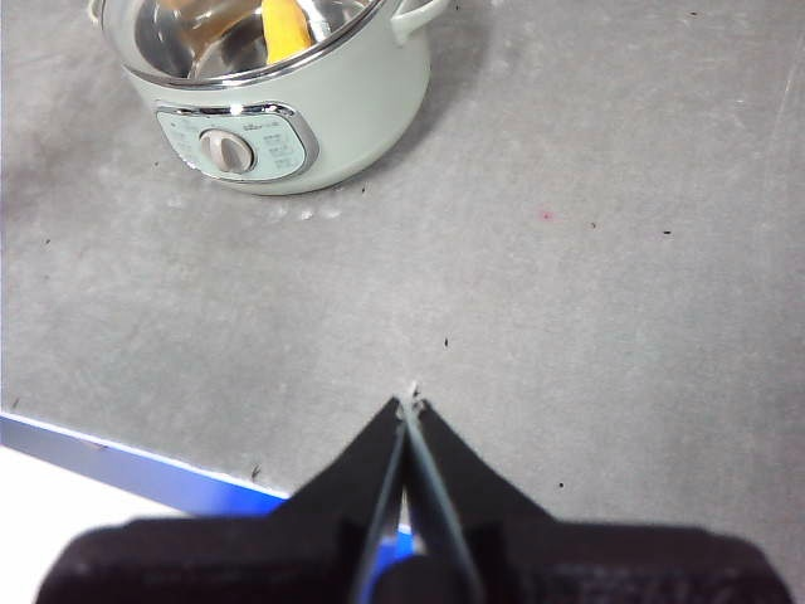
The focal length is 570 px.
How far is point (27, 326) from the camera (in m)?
0.484
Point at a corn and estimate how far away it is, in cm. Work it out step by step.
Location: (288, 25)
Edges: (263, 33), (308, 27)
Apparent size = sqrt((308 - 263)**2 + (33 - 27)**2) = 45 px
Actual size ~ 3.9 cm
Distance = focal length * actual size / apparent size = 570 * 3.9 / 45 = 49.4 cm
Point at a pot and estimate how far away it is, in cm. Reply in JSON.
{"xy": [272, 95], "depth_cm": 38.5}
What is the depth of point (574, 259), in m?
0.425
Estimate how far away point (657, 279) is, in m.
0.406
